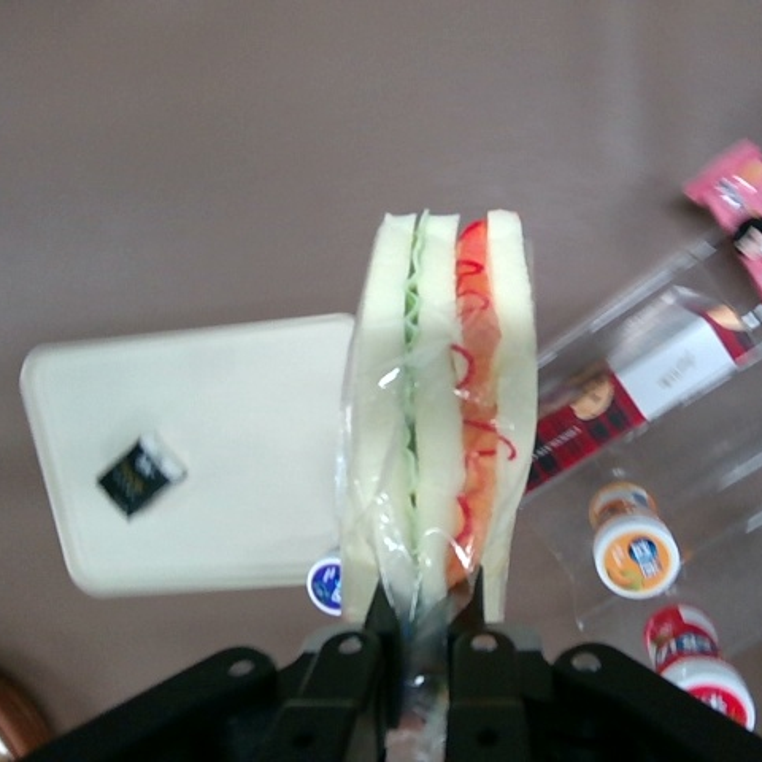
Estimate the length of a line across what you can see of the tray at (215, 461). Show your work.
True span ~ 27.4 cm
Opposite edges: (183, 332), (211, 589)
Span in the image = sqrt((211 - 183)**2 + (589 - 332)**2) = 259 px
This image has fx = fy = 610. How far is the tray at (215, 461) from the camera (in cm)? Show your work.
Depth = focal length * true span / span in the image = 610 * 27.4 / 259 = 64.5 cm
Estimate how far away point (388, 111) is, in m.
0.540
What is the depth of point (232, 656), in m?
0.106
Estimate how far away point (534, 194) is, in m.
0.537
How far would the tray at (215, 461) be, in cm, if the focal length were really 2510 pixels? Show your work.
Depth = focal length * true span / span in the image = 2510 * 27.4 / 259 = 265.5 cm
